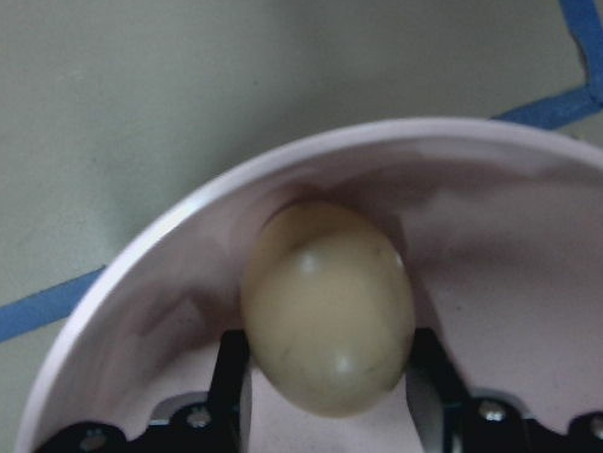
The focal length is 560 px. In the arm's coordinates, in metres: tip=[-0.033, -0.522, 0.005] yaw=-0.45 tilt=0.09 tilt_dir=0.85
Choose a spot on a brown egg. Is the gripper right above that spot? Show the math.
Brown egg: pixel (329, 309)
Spot straight below the gripper: (327, 365)
Offset right in the picture ≈ -0.001 m
Offset up in the picture ≈ 0.022 m
Picture right, in the arm's axes = (cos(yaw), sin(yaw)) = (cos(-0.45), sin(-0.45)) = (0.900, -0.435)
Picture up, in the arm's axes = (-sin(yaw), cos(yaw)) = (0.435, 0.900)
Move = offset right · picture right + offset up · picture up = -0.001 · (0.900, -0.435) + 0.022 · (0.435, 0.900) = (0.009, 0.020) m
New position = tip + move = (-0.033, -0.522) + (0.009, 0.020) = (-0.024, -0.502) m
Length of the move = √(0.009² + 0.020²) = 0.022 m
Lined up (within 0.02 m)? 0.022 ≥ 0.02, so no
